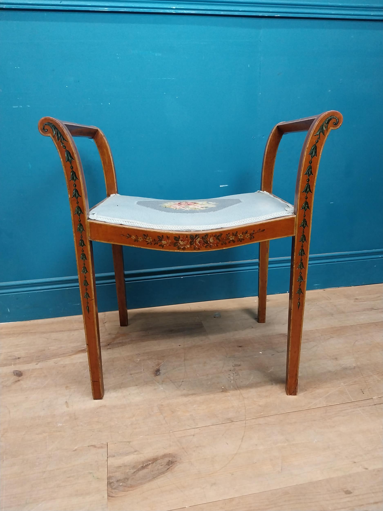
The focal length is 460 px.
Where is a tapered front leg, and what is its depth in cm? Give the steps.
Position in the image: (79, 243)
Opposite edges: (59, 121), (102, 397)
Apparent span = √((102 − 59)² + (397 − 121)²) = 279 px
Real span ≈ 59.6 cm
Depth = focal length × real span ÷ apparent span = 460 × 59.6 ÷ 279 = 98.3 cm
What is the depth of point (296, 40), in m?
1.42
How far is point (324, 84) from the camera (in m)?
1.48
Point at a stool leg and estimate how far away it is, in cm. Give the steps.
Position in the image: (91, 319)
Opposite edges: (85, 237), (98, 398)
Apparent span = √((98 − 85)² + (398 − 237)²) = 162 px
Real span ≈ 36.2 cm
Depth = focal length × real span ÷ apparent span = 460 × 36.2 ÷ 162 = 102.8 cm
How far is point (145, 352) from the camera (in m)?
1.25
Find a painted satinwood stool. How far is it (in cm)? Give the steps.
Position in the image: (191, 225)
Opposite edges: (73, 229), (310, 221)
Apparent span = √((310 − 73)² + (229 − 221)²) = 237 px
Real span ≈ 51.2 cm
Depth = focal length × real span ÷ apparent span = 460 × 51.2 ÷ 237 = 99.4 cm
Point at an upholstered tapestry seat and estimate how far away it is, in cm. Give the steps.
Position in the image: (190, 212)
Opposite edges: (89, 213), (293, 209)
Apparent span = √((293 − 89)² + (213 − 209)²) = 204 px
Real span ≈ 45.6 cm
Depth = focal length × real span ÷ apparent span = 460 × 45.6 ÷ 204 = 102.8 cm
